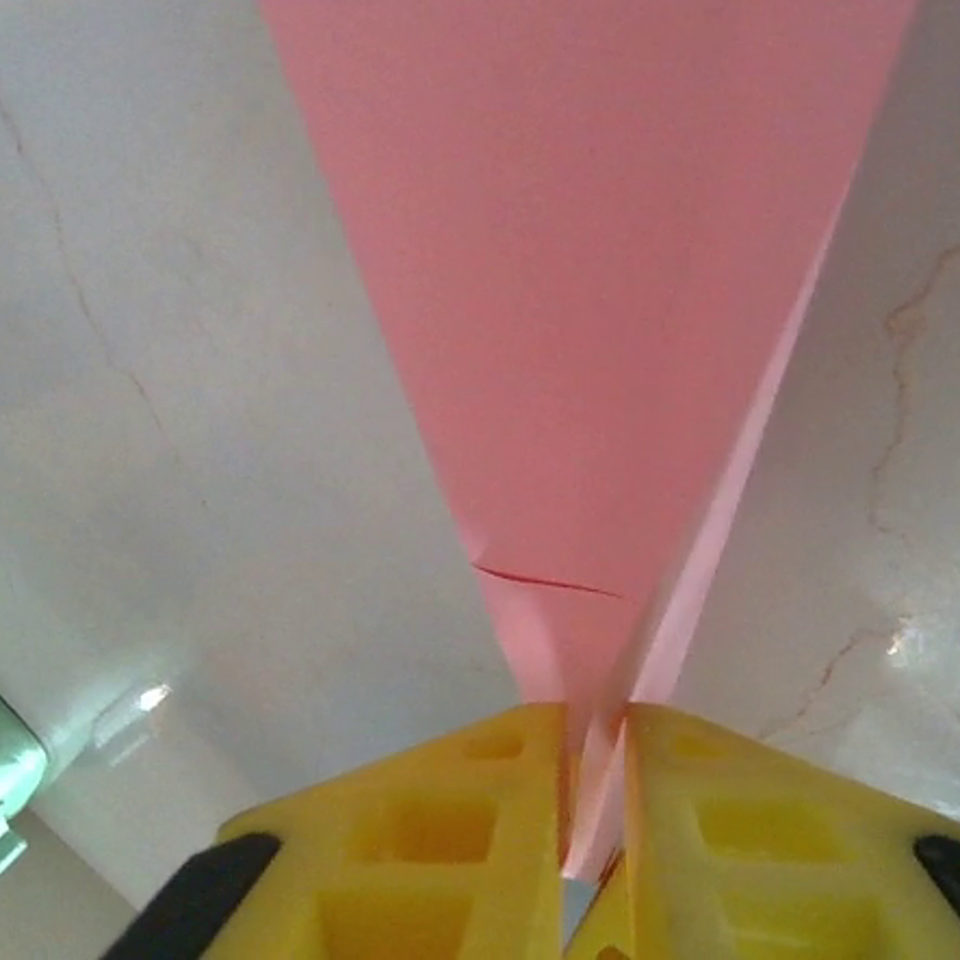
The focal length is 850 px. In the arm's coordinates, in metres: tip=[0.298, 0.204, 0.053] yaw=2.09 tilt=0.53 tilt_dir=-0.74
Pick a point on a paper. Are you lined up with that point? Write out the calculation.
Paper: at (586, 131)
Where the gripper would land: (736, 529)
Error right in the image ≈ -0.025 m
Error up in the image ≈ 0.053 m
Image right, in the arm's axes = (cos(yaw), sin(yaw)) = (cos(2.09), sin(2.09)) = (-0.496, 0.868)
Image up, in the arm's axes = (-sin(yaw), cos(yaw)) = (-0.868, -0.496)
Move = error right · image right + error up · image up = -0.025 · (-0.496, 0.868) + 0.053 · (-0.868, -0.496) = (-0.034, -0.048) m
Goal = tip + move = (0.298, 0.204) + (-0.034, -0.048) = (0.264, 0.156) m
Length of the move = √((-0.034)² + (-0.048)²) = 0.059 m
Lined up (within 0.02 m)? 0.059 ≥ 0.02, so no
